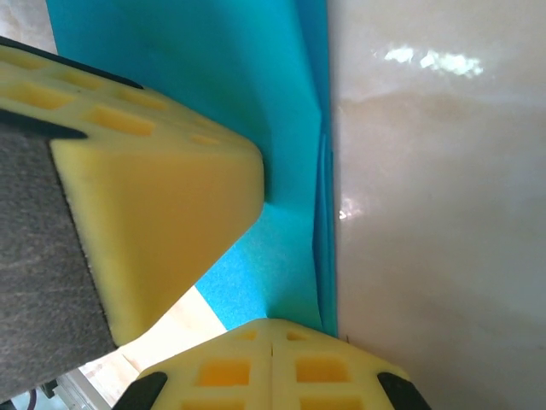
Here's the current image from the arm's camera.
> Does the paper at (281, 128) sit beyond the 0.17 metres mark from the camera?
no
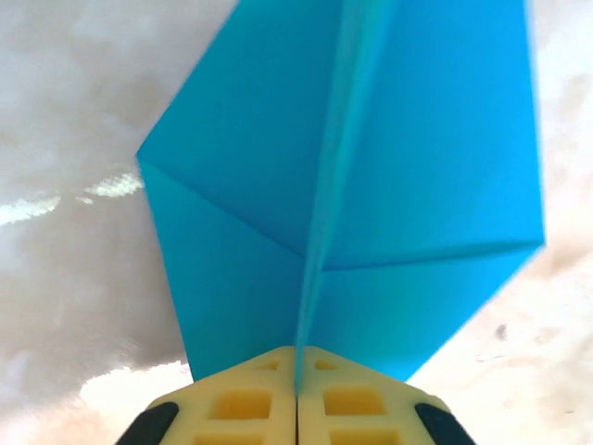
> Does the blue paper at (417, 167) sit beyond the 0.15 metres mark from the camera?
no
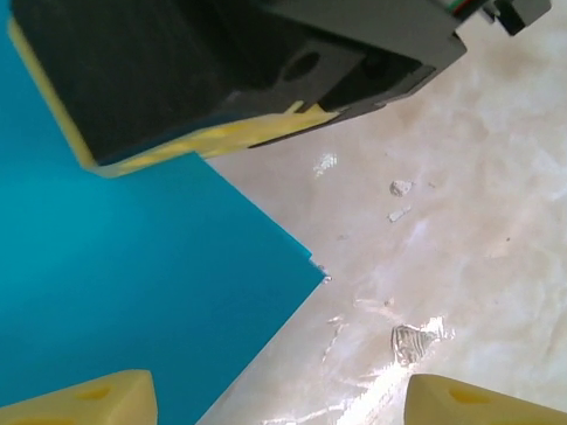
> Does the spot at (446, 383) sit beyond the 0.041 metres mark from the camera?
yes
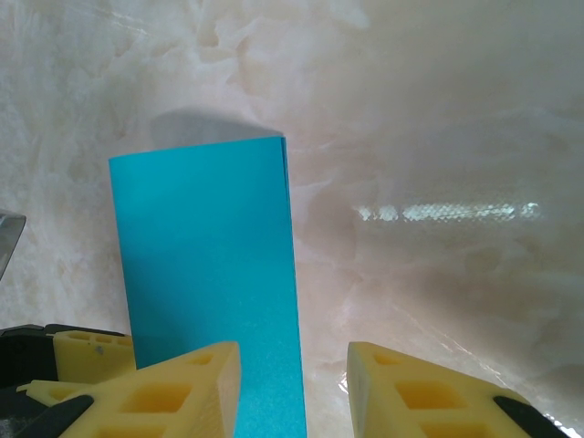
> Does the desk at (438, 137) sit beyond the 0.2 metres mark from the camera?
no
